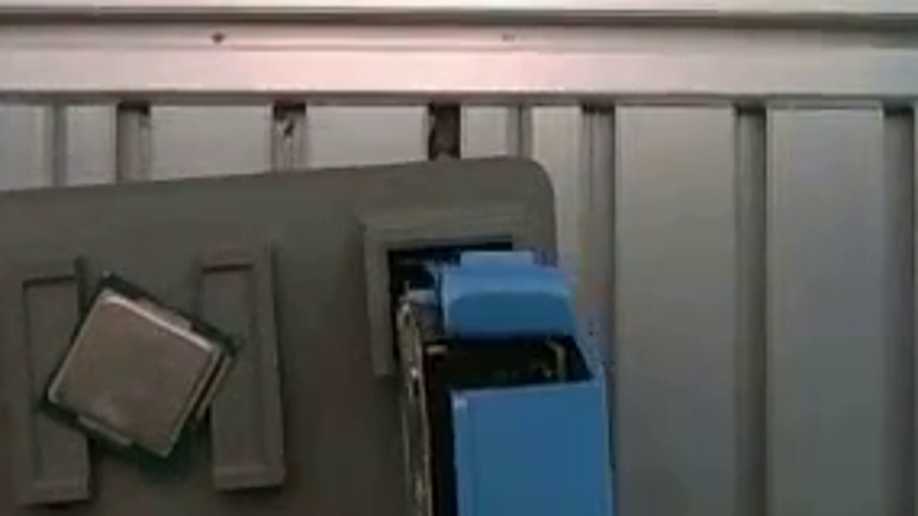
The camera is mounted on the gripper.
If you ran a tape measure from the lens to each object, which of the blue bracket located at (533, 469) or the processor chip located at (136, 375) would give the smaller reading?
the blue bracket
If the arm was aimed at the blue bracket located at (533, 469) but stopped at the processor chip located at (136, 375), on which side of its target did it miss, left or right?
left
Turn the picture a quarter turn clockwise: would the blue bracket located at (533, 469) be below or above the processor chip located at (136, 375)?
below
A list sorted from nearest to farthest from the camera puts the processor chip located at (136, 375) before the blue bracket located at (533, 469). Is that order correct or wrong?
wrong
